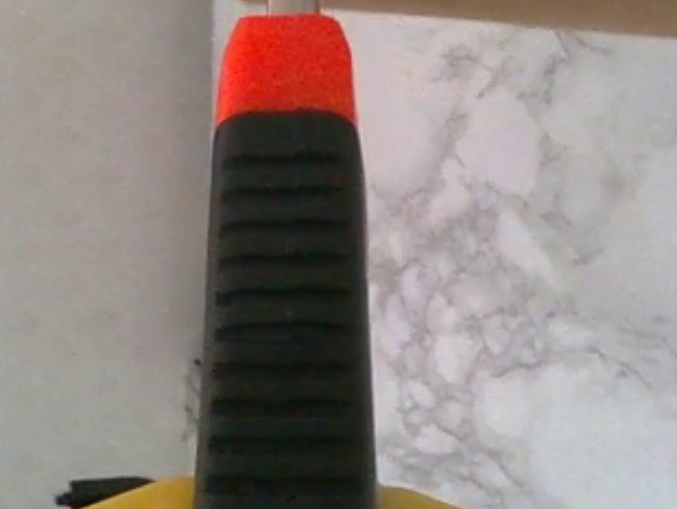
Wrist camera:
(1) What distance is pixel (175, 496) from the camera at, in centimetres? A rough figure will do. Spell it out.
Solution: nine centimetres
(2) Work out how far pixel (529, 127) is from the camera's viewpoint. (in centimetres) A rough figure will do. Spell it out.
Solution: thirty-three centimetres
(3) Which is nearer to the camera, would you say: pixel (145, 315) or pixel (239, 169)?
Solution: pixel (239, 169)
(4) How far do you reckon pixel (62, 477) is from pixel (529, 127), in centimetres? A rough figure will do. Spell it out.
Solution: sixty-three centimetres
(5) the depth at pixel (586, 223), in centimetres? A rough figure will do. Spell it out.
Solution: thirty centimetres
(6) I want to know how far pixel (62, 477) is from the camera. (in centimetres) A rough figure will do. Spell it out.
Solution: eighty centimetres
